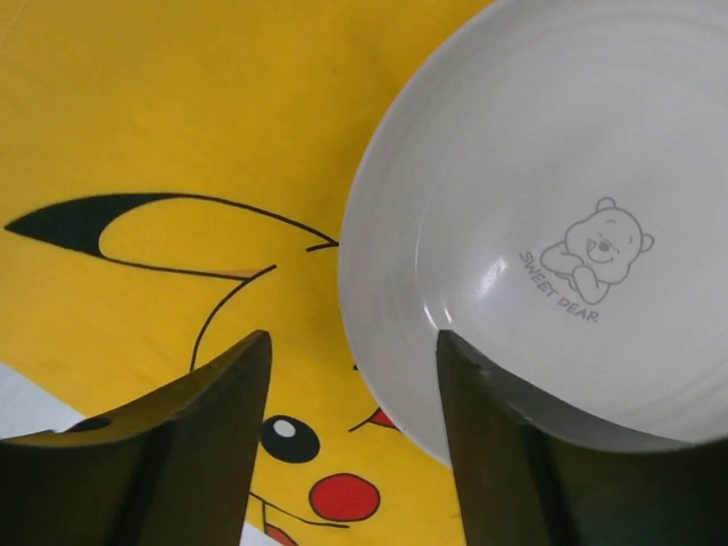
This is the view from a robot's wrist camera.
Prompt: What's the camera depth reading for pixel <656, 429>? A rough figure will do.
Response: It's 19 centimeters away.

Prompt: distance from camera to pixel <179, 262>? A rough figure will do.
Response: It's 18 centimeters away.

Prompt: which is deeper pixel <150, 287> or pixel <585, 133>
Response: Pixel <150, 287>, it's more distant.

Prompt: So how far away from us is pixel <477, 464> in this picture? A rough figure will do.
Response: Depth: 10 centimeters.

Prompt: Which would the camera see as farther away: pixel <60, 527> or pixel <542, 377>?
Response: Pixel <542, 377> sits farther back.

